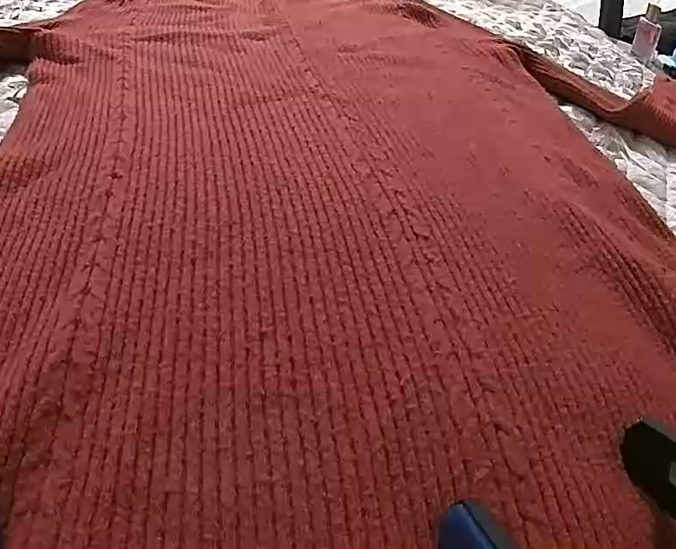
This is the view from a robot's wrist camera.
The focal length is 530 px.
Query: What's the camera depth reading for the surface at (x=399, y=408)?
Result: Approx. 13.0 cm
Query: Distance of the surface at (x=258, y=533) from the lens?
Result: Approx. 9.9 cm
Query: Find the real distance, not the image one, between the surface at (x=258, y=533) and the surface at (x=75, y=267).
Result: Approx. 9.7 cm
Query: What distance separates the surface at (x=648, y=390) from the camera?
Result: Approx. 15.0 cm
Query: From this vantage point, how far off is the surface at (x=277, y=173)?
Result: Approx. 20.0 cm
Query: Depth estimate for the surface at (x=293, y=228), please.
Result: Approx. 17.6 cm
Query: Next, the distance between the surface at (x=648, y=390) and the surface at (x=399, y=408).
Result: Approx. 9.0 cm
